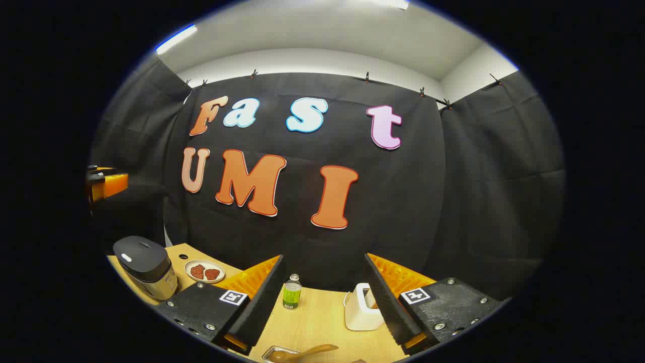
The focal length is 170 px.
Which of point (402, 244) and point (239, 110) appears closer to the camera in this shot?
point (402, 244)

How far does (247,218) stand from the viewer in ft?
2.215

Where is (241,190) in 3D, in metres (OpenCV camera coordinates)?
(-0.385, 0.027, 0.681)

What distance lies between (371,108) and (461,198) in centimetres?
65.6

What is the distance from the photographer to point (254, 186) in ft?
2.229

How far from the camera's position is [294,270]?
0.641 m

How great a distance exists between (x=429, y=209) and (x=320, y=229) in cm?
51.7

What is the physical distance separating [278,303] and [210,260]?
0.487 meters

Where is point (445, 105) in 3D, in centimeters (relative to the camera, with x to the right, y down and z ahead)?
(80.9, -59.9, 71.1)

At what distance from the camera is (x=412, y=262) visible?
0.605 meters

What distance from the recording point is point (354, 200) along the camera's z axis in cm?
65.8

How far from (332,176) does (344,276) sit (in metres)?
0.518

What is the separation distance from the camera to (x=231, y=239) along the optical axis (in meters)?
0.673

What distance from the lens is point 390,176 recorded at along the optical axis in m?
0.660

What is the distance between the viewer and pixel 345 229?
0.649 metres

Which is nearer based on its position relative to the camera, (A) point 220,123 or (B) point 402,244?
(B) point 402,244
